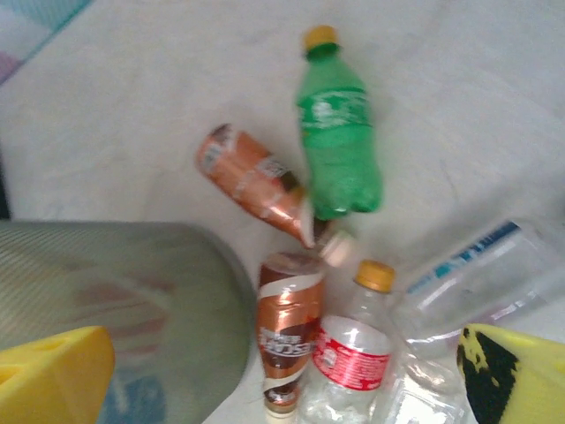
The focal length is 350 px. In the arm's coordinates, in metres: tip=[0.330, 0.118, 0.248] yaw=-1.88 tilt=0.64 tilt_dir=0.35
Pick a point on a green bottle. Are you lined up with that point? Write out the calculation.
Green bottle: at (340, 142)
Where the gripper would land if it went straight down: (393, 259)
Gap right in the image: about -0.030 m
Gap up in the image: about 0.093 m
Image right, in the arm's axes = (cos(yaw), sin(yaw)) = (cos(-1.88), sin(-1.88)) = (-0.304, -0.953)
Image up, in the arm's axes = (-sin(yaw), cos(yaw)) = (0.953, -0.304)
Move = gap right * image right + gap up * image up = -0.030 * (-0.304, -0.953) + 0.093 * (0.953, -0.304) = (0.098, 0.000) m
Target = tip + move = (0.330, 0.118) + (0.098, 0.000) = (0.428, 0.118) m
Distance to move = sqrt(0.098^2 + 0.000^2) = 0.098 m
Lined up (within 0.02 m)? 0.098 >= 0.02, so no
